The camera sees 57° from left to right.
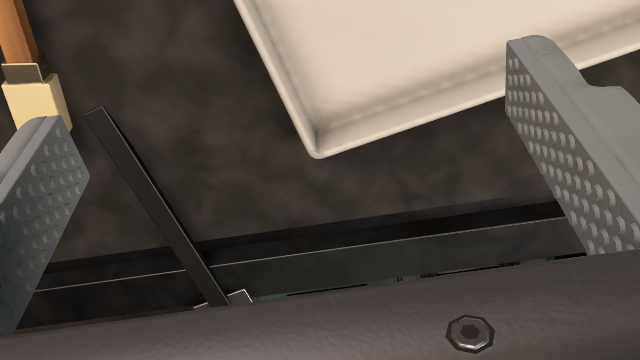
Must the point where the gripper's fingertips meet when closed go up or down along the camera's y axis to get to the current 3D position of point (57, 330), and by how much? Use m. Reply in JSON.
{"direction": "down", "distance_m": 0.035}

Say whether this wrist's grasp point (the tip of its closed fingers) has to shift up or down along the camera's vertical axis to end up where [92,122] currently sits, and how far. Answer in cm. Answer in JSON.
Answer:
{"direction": "up", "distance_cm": 4.0}

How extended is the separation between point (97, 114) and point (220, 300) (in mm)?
253

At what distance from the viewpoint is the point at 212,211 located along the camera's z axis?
663 mm

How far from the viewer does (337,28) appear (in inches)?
21.35

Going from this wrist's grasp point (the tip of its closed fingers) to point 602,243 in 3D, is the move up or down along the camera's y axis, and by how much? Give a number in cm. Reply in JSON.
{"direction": "down", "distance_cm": 2.8}

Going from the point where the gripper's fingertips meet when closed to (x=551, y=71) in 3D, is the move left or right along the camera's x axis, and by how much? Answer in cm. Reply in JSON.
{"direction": "right", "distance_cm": 5.8}

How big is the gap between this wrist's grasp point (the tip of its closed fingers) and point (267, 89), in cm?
43.3

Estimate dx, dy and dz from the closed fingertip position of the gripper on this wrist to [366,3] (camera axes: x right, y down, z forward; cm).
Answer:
(5.0, -14.0, 37.8)

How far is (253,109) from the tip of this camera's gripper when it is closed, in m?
0.444

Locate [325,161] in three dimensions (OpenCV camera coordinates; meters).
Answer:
(0.006, -0.020, 0.628)

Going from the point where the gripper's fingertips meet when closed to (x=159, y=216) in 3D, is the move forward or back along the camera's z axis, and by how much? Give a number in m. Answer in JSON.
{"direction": "forward", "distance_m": 0.487}

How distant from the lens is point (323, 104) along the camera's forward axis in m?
0.588

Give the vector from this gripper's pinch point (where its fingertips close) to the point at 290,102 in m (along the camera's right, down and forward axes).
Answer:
(-0.018, -0.053, 0.388)

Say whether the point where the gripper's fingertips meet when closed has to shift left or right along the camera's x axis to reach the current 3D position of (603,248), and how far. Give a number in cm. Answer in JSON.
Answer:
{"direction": "right", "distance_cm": 5.7}

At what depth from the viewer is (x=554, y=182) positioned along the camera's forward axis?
12.2 cm

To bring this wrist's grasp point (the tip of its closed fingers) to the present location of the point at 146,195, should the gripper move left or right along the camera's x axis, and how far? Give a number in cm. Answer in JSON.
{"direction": "left", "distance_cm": 17.4}

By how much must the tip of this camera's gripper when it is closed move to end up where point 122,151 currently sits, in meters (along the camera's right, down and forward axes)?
(-0.192, -0.012, 0.451)

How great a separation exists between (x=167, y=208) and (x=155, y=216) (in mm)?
17
